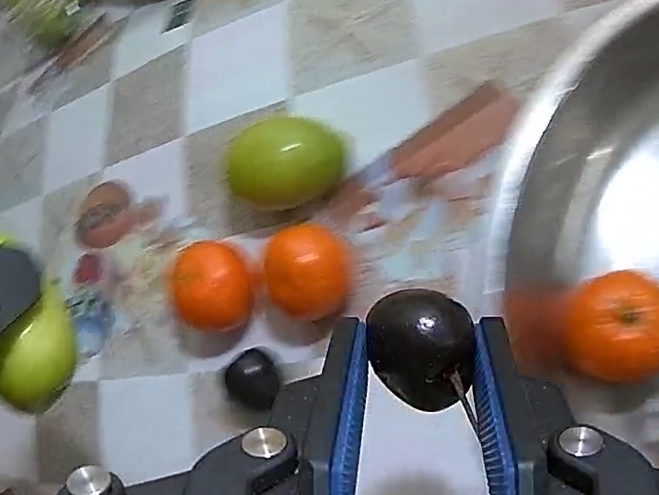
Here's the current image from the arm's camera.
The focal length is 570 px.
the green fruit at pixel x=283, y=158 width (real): 51 millimeters
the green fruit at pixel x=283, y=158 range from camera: 223 millimeters
